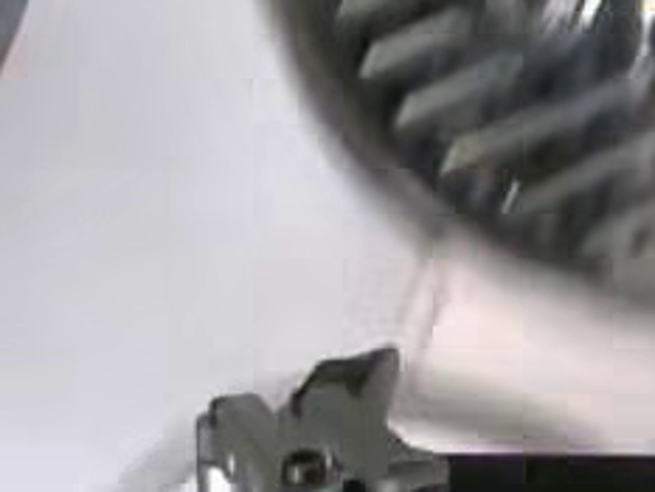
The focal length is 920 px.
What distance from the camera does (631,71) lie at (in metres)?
0.34

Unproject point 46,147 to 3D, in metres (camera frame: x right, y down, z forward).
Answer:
(-0.137, -0.051, 0.502)

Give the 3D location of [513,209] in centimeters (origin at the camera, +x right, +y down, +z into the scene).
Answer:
(7.0, -1.4, 34.3)

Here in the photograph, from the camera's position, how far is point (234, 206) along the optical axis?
0.49 m

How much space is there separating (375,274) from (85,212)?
148 millimetres

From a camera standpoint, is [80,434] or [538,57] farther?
[80,434]

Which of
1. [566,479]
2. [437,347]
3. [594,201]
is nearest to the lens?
[566,479]

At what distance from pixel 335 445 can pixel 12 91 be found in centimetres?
39.1

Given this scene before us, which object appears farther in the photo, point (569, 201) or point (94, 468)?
point (94, 468)

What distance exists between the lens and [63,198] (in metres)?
0.50

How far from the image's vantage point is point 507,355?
0.939 ft

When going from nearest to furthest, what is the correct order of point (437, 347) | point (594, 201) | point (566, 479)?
1. point (566, 479)
2. point (437, 347)
3. point (594, 201)

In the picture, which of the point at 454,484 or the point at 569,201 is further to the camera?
the point at 569,201

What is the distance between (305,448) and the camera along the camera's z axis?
6.52 inches

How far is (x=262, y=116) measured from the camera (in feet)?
1.63

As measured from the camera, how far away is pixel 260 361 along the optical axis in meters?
0.49

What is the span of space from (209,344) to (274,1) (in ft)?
0.81

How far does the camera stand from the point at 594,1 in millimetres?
343

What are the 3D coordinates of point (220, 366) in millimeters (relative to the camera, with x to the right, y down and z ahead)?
(-49, 59, 490)

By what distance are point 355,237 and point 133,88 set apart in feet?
0.45

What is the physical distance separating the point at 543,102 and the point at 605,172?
1.43 inches

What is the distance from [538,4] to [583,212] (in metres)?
0.08

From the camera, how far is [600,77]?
343 mm
